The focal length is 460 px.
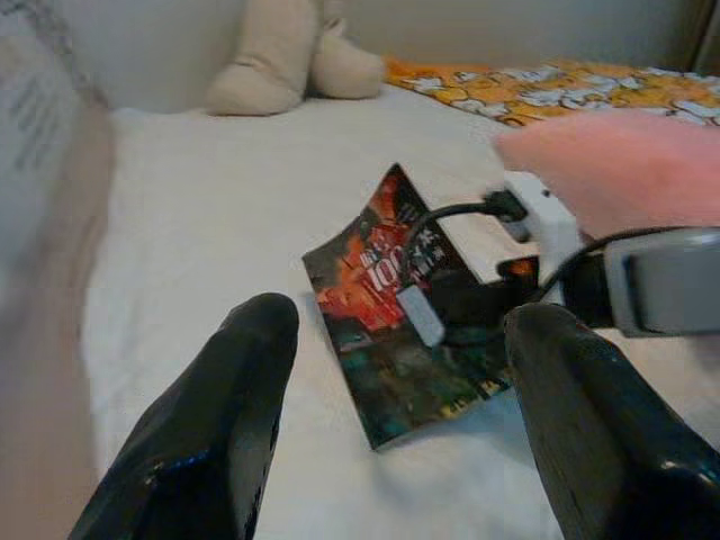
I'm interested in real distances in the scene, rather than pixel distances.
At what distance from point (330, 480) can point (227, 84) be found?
961 millimetres

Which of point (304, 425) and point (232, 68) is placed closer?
point (304, 425)

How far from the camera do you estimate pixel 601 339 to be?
79 mm

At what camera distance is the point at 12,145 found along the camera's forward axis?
0.489m

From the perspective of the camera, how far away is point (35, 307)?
0.404m

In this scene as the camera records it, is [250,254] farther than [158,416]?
Yes

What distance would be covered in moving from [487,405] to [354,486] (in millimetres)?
122

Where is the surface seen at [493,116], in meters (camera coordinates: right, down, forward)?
(0.300, -0.356, 1.034)

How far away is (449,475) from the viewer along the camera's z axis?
1.104ft

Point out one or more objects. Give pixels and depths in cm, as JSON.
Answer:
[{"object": "orange patterned cloth", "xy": [550, 88], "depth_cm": 124.8}, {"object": "cream plush toy", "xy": [286, 56], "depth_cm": 106.8}]

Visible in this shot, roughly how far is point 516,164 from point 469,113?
1.653ft

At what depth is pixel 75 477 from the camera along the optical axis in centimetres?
30.5

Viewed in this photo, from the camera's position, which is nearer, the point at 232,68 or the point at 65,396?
the point at 65,396

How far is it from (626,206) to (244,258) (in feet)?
1.418

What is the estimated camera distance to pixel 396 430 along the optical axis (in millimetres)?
338

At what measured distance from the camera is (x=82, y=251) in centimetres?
54.8

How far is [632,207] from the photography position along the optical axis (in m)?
0.471

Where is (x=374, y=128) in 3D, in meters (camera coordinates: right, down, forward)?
(0.025, -0.301, 0.954)
